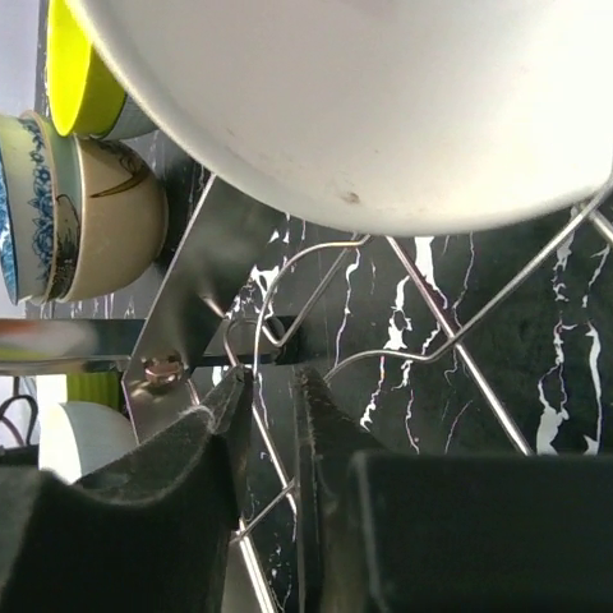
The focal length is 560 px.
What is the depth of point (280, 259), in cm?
26.8
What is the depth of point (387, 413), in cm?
21.1
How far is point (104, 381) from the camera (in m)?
0.440
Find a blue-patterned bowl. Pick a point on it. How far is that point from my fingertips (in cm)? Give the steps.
Where the fingertips would meet: pixel (269, 378), depth ≈ 14.9 cm
Blue-patterned bowl: pixel (13, 146), depth ≈ 29.9 cm
Ahead = object depth − fingertip depth = 29.9 − 14.9 = 15.0 cm
Right of the fingertips ≈ -14.7 cm
Down from the fingertips ≈ -10.8 cm
Distance = √(ahead² + right² + down²) = √(15.0² + (-14.7)² + (-10.8)²) = 23.6 cm
